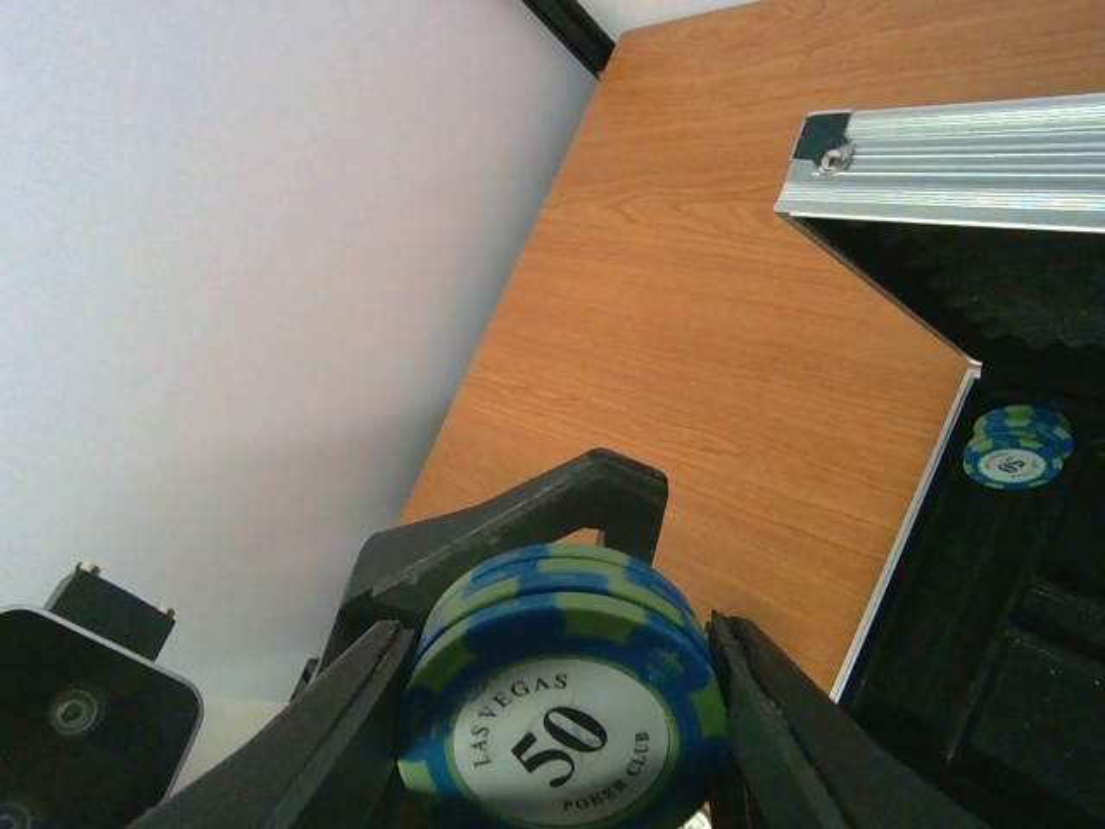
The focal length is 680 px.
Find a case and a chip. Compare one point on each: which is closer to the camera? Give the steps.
Case: pixel (964, 208), depth ≈ 16.6 cm
Chip: pixel (561, 708), depth ≈ 8.0 cm
Depths: 8.0 < 16.6
Closer: chip
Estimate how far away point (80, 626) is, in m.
0.132
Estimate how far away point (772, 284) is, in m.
0.476
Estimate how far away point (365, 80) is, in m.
0.604
